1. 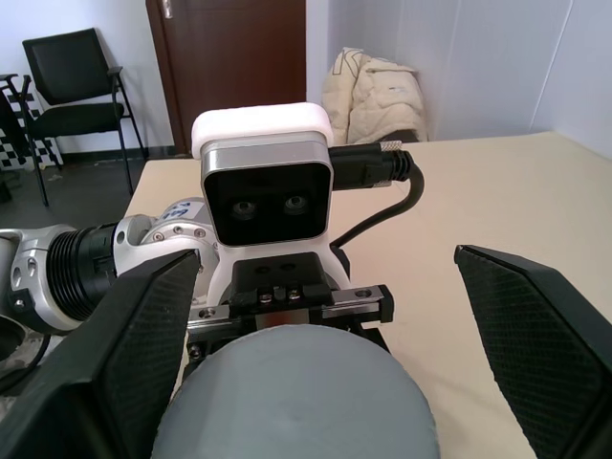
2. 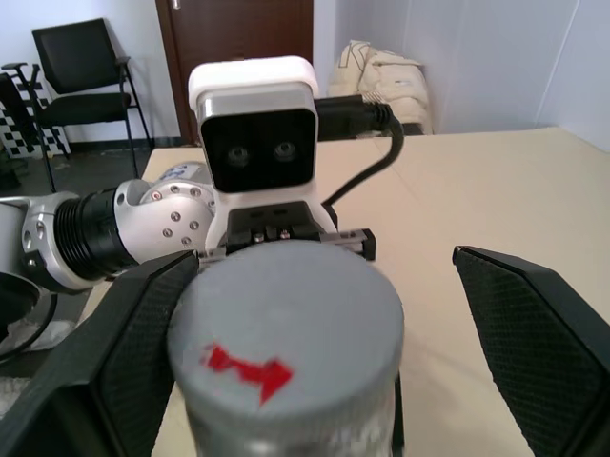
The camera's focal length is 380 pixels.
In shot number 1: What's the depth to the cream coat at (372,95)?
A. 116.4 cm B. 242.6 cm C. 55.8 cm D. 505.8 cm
A
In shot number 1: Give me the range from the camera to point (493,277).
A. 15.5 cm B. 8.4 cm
B
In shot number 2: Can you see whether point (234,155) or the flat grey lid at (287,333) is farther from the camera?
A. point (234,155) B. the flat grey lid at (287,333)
A
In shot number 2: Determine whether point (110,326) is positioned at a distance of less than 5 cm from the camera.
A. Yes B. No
B
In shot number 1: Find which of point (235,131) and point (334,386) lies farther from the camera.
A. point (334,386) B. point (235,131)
B
